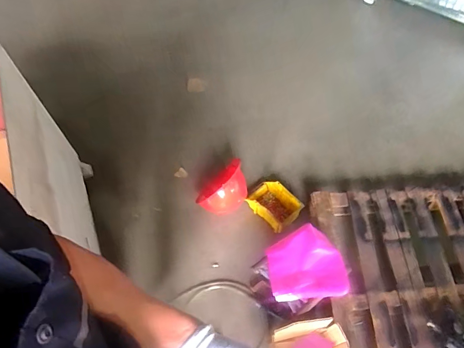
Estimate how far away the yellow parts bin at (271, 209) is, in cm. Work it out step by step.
Opposite edges: (256, 187), (293, 221)
Real size ≈ 23.5 cm
Size in pixels = √((293 − 256)² + (221 − 187)²) = 50 px
Focal length ≈ 340 px
Distance = focal length × real size ÷ size in pixels = 340 × 23.5 ÷ 50 = 159.8 cm
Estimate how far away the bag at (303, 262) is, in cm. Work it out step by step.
Opposite edges: (267, 266), (346, 267)
Real size ≈ 28.5 cm
Size in pixels = √((346 − 267)² + (267 − 266)²) = 79 px
Distance = focal length × real size ÷ size in pixels = 340 × 28.5 ÷ 79 = 122.7 cm
